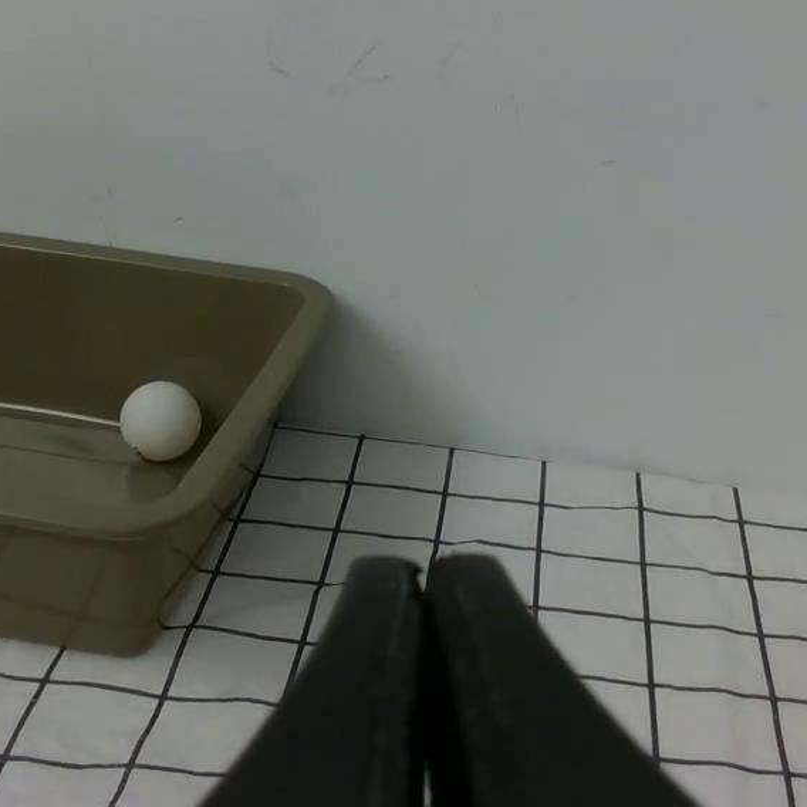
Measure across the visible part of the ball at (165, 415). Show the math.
Physical size ~ 3.9 cm
Edges: (133, 448), (188, 393)
Apparent size = sqrt((188 - 133)**2 + (448 - 393)**2) = 78 px
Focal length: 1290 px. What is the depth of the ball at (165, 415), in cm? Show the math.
Depth = focal length * physical size / apparent size = 1290 * 3.9 / 78 = 64.5 cm
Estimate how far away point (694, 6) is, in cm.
56.0
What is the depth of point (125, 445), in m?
0.685
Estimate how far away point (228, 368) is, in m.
0.675
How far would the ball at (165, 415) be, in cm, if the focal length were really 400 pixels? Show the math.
Depth = focal length * physical size / apparent size = 400 * 3.9 / 78 = 20.0 cm
